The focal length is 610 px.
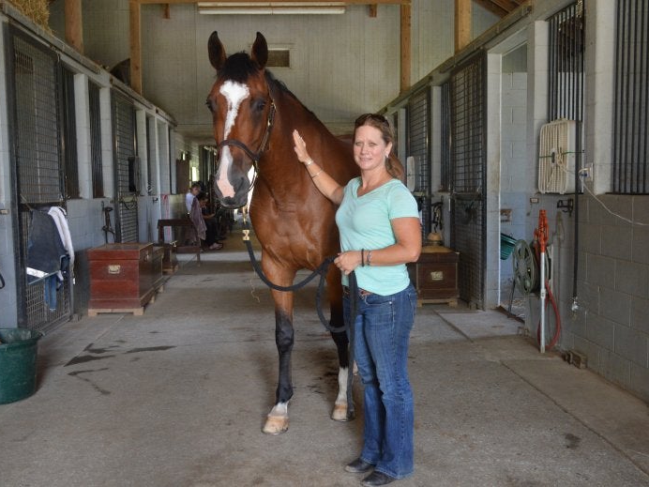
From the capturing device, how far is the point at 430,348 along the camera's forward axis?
4.30m

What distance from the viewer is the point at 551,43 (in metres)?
4.29

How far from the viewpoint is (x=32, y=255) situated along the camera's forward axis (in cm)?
447

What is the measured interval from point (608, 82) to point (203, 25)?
30.5ft

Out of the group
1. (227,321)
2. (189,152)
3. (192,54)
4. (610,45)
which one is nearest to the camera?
(610,45)

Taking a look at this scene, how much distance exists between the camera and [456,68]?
20.3ft

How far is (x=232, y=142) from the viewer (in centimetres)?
227

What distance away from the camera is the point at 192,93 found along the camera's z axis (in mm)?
11449

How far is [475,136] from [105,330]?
3.75 metres

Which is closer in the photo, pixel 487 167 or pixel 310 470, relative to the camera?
pixel 310 470

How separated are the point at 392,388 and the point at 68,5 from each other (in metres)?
5.83

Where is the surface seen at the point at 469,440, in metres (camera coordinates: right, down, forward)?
(0.63, 0.86, 2.65)

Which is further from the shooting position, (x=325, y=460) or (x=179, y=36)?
(x=179, y=36)

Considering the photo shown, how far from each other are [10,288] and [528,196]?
3773 mm

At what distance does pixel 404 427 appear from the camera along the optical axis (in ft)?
7.09

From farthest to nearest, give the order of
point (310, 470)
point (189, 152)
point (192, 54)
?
point (189, 152)
point (192, 54)
point (310, 470)

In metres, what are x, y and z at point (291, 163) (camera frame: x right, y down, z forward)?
(-0.15, -0.36, 2.70)

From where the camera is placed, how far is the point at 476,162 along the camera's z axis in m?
5.72

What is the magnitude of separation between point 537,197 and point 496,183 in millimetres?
1137

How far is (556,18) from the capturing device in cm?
417

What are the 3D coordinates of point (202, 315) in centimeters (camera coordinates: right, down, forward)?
(-114, 67, 563)

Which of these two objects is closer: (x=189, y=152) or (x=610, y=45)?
(x=610, y=45)

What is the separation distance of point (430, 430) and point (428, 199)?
4.90 m
